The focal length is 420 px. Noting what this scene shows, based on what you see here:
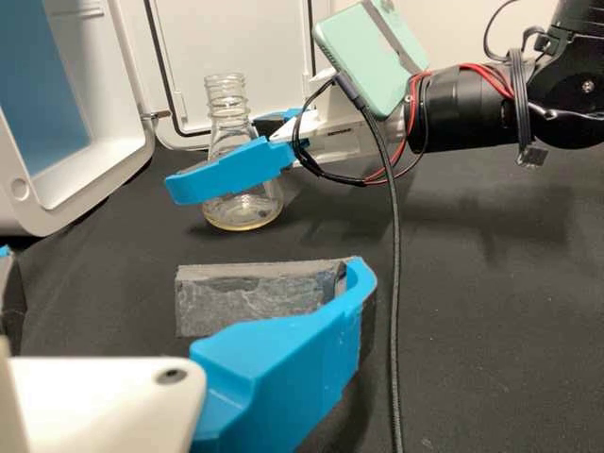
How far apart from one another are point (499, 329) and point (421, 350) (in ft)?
0.170

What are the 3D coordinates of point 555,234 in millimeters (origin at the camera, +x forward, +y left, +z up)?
(346, -206, -5)

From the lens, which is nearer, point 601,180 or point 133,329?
point 133,329

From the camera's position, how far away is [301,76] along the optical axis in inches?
24.71

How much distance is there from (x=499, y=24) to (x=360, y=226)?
1.431 ft

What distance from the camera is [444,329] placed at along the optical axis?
0.263m

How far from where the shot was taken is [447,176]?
461 mm

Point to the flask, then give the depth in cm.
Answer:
(228, 105), 36.9 cm

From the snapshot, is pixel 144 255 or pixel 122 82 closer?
pixel 144 255

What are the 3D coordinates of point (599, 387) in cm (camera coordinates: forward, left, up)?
(21.9, -15.3, -8.1)

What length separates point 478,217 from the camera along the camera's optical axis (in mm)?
379

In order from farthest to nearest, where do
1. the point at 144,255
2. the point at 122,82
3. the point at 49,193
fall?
the point at 122,82
the point at 49,193
the point at 144,255

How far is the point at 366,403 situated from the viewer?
0.729 feet

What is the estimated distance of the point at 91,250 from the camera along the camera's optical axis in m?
0.390

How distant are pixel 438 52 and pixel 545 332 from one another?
52.8 centimetres

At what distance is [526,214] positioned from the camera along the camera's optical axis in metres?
0.377

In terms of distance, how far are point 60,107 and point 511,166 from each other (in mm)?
555

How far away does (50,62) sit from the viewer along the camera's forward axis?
0.538 m
